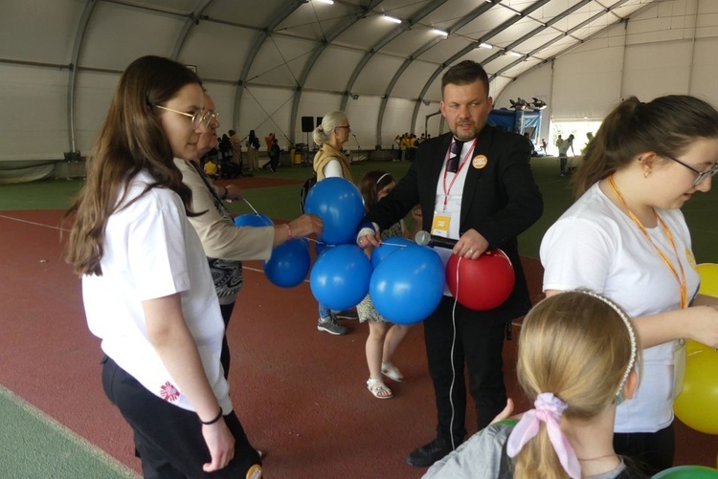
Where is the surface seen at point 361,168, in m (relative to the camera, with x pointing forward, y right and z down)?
(19.98, 0.09, -2.66)

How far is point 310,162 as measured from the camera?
22.3 meters

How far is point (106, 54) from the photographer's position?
14.9m

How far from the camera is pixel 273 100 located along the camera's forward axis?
2005cm

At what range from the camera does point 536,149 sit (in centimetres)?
2959

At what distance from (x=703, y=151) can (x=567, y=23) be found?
2623cm

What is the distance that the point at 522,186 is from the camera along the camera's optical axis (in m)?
2.02

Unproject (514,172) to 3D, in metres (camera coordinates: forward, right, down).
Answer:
(2.03, 0.59, -0.26)

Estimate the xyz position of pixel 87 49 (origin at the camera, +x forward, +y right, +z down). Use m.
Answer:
(14.48, -7.40, -5.19)

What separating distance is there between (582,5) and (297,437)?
79.3ft

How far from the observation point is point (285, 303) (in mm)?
4684

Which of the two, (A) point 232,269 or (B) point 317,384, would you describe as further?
(B) point 317,384

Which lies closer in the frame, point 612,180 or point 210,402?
point 210,402

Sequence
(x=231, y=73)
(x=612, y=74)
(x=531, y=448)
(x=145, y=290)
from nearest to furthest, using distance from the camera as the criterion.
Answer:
(x=531, y=448) → (x=145, y=290) → (x=231, y=73) → (x=612, y=74)

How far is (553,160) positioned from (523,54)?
19.1 feet

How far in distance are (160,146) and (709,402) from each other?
6.25 ft

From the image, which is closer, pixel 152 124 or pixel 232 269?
pixel 152 124

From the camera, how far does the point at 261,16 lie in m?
16.5

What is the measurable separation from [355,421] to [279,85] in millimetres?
18510

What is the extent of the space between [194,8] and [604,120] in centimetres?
1583

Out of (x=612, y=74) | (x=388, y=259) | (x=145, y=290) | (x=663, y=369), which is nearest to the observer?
(x=145, y=290)

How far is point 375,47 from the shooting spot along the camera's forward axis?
21016 millimetres

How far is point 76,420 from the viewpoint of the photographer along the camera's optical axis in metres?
2.78
